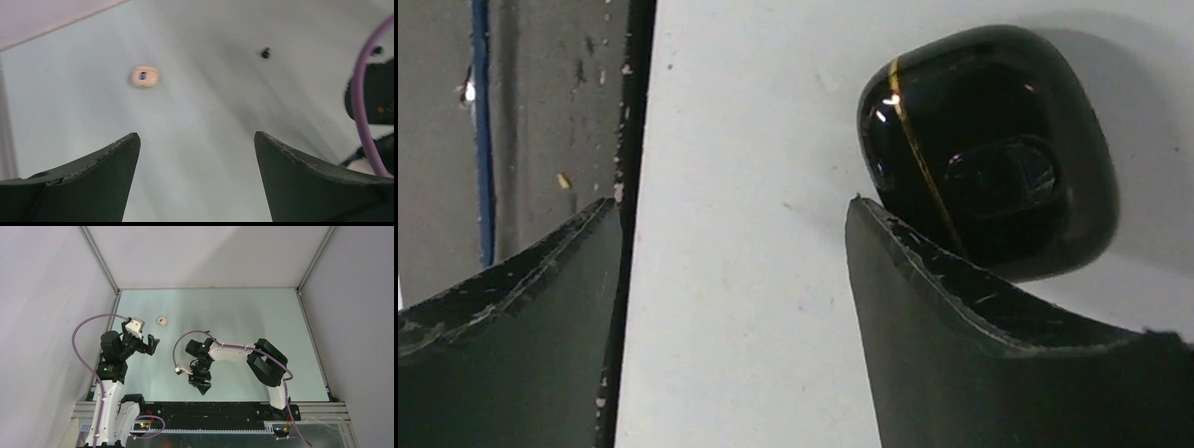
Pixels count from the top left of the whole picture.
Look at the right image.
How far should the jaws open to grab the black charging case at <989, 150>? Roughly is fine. ~4 centimetres
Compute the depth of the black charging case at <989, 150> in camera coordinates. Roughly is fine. ~12 centimetres
